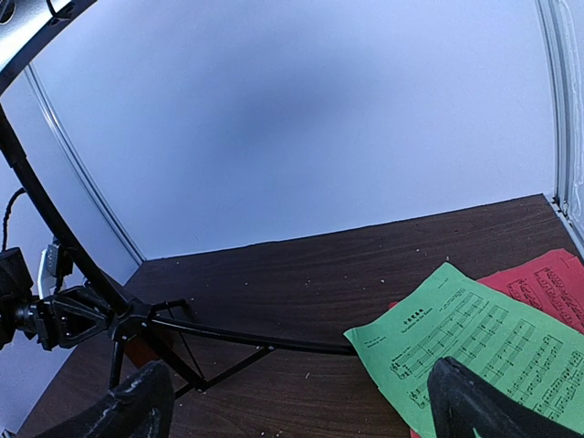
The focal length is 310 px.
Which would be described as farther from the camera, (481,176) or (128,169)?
(128,169)

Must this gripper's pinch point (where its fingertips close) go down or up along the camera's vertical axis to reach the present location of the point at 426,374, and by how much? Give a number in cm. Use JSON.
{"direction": "down", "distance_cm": 12.8}

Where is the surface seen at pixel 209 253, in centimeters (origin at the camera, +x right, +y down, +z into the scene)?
(-23.0, 9.6, 79.5)

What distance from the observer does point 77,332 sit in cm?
29.6

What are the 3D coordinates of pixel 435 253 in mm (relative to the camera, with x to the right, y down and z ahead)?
(231, 60, 477)

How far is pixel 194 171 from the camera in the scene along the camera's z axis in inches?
27.19

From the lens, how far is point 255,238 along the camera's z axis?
2.447 ft

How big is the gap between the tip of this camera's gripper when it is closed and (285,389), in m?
0.33

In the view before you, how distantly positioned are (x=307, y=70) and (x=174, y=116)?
12.40 inches

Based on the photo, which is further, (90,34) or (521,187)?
(90,34)

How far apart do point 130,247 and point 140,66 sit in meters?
0.61

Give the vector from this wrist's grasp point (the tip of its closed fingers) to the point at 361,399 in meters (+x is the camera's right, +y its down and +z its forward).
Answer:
(0.076, 0.163, 0.229)

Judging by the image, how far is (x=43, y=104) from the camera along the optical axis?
0.69 m

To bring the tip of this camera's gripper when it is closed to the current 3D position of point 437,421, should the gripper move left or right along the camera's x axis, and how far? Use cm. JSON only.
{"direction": "right", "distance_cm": 4.5}

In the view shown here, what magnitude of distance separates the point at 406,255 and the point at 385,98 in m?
0.27

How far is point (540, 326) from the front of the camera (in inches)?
10.89

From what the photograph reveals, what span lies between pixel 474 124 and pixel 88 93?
898 millimetres

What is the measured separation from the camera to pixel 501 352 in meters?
0.28

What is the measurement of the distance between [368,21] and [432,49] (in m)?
0.11

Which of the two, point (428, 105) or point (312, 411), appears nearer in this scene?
point (312, 411)

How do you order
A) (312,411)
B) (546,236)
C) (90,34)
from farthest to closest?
1. (90,34)
2. (546,236)
3. (312,411)

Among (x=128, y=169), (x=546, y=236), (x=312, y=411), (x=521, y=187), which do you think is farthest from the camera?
(x=128, y=169)

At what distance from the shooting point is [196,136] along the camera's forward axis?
63.8 centimetres

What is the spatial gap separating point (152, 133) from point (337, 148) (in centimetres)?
43.8

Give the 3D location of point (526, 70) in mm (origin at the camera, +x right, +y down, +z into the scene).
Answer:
(377, -240, 372)

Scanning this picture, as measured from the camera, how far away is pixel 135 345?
19.21 inches

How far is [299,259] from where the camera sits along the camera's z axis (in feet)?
2.03
